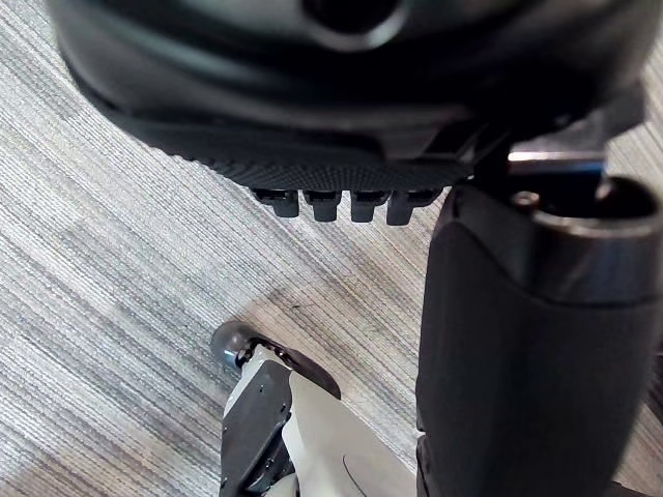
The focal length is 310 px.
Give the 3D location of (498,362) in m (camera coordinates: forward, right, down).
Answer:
(0.045, 0.023, 0.014)

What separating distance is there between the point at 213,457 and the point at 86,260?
316mm

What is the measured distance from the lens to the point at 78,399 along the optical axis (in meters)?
0.40

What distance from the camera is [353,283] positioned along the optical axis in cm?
48.3

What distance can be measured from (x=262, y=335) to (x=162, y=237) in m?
0.20

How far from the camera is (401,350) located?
49.5 cm

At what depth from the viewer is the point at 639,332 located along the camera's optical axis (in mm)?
37

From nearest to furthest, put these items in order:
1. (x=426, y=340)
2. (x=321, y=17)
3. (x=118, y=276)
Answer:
(x=321, y=17)
(x=426, y=340)
(x=118, y=276)

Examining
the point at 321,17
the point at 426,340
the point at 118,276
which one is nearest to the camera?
the point at 321,17

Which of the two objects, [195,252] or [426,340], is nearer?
[426,340]

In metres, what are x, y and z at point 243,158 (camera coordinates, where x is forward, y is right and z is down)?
(0.057, -0.019, -0.020)

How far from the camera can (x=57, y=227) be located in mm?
397

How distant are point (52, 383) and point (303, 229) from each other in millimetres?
382

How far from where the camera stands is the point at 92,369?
403 millimetres

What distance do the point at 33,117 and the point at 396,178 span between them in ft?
1.84

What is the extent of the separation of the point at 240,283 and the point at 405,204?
36.8cm

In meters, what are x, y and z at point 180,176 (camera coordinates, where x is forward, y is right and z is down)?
(0.437, -0.232, -0.125)

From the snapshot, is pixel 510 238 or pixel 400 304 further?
pixel 400 304

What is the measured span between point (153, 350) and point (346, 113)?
476 mm

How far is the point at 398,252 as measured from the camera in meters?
0.51

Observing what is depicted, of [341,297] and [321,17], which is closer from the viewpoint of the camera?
[321,17]

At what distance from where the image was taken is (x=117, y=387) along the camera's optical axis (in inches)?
16.04

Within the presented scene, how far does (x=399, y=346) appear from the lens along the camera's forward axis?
19.49 inches
